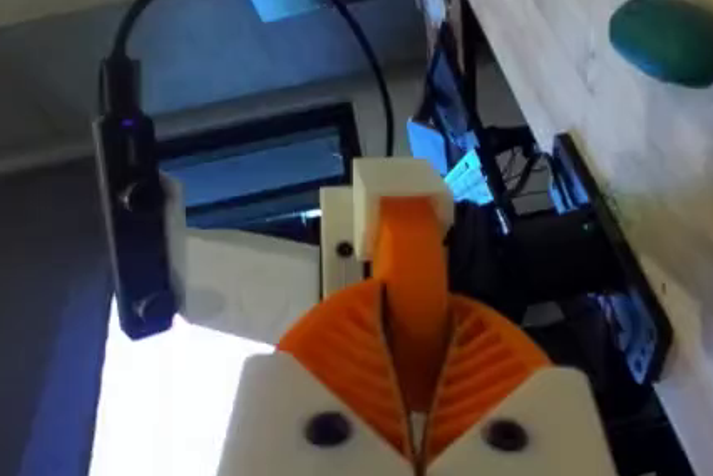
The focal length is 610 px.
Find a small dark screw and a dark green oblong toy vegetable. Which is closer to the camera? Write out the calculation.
Small dark screw: pixel (327, 431), depth ≈ 13.0 cm
Dark green oblong toy vegetable: pixel (670, 36), depth ≈ 26.2 cm
Comparison: 13.0 < 26.2
Closer to the camera: small dark screw
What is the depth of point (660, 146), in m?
0.347
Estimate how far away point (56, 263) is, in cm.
330.3
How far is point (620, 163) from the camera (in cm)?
41.0
